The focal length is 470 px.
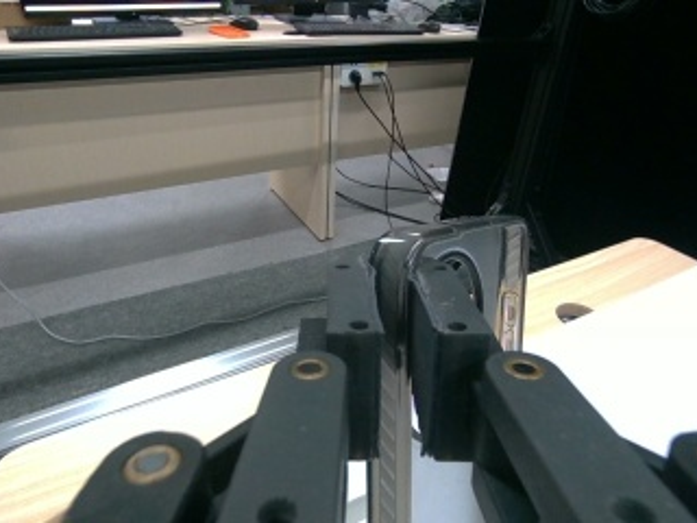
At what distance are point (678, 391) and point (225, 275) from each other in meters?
1.456

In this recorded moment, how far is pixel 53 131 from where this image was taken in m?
1.272

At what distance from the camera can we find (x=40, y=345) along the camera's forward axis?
1.351 m

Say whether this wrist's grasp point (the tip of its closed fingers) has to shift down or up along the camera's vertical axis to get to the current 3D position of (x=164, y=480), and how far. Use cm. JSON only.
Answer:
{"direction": "down", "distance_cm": 1.7}

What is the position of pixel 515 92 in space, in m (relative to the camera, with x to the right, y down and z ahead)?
(0.487, -0.494, 1.378)

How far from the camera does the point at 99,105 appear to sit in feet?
4.239

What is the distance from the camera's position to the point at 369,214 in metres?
2.084

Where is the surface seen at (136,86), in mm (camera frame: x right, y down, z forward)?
(-591, -488, 1309)

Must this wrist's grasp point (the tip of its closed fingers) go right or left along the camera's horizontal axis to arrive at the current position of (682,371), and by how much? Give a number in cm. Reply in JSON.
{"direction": "right", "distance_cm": 29.3}

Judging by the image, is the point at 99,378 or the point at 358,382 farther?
the point at 99,378

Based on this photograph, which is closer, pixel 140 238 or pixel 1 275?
pixel 1 275

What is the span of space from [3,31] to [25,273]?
0.772m

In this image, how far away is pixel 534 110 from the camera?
1.369 m

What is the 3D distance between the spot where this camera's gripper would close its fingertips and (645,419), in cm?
37.1

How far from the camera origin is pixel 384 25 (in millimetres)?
1665

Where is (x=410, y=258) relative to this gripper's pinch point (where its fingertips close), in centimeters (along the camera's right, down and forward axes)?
(0.5, -0.8, -0.6)

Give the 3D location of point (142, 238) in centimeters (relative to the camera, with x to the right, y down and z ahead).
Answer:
(-81.2, -9.1, 186.1)

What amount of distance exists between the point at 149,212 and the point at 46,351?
0.854 metres

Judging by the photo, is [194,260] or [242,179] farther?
[242,179]

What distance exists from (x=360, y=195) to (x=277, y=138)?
72.4 centimetres

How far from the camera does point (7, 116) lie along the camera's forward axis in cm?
120.7

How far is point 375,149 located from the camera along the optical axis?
1760 millimetres

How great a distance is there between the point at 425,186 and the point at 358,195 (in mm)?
337

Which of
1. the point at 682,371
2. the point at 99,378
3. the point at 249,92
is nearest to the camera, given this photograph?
the point at 682,371

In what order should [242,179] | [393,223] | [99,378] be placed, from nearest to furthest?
1. [99,378]
2. [393,223]
3. [242,179]

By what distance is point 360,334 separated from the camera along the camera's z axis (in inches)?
3.13

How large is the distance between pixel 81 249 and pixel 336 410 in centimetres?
198.5
